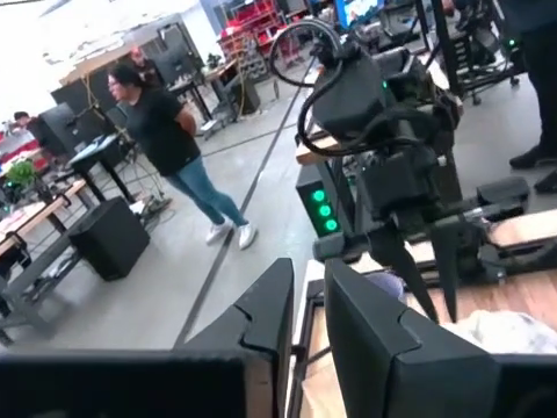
Prompt: I want the one farther from the camera, the spot at pixel (171, 273) or the spot at pixel (91, 345).
Response: the spot at pixel (171, 273)

Prompt: Straight-line distance, the spot at pixel (245, 164) to the spot at pixel (322, 217)?
Response: approximately 2.54 metres

Prompt: What's the depth of the spot at pixel (347, 305) in this frame?
Response: approximately 0.08 metres

Prompt: I'm wondering how far the spot at pixel (327, 200) is from the spot at pixel (91, 345).
Response: approximately 2.09 metres

Prompt: What's the depth of the spot at pixel (131, 85) in this frame?
Response: approximately 2.69 metres

Prompt: i need the depth for the spot at pixel (245, 164)
Response: approximately 4.91 metres

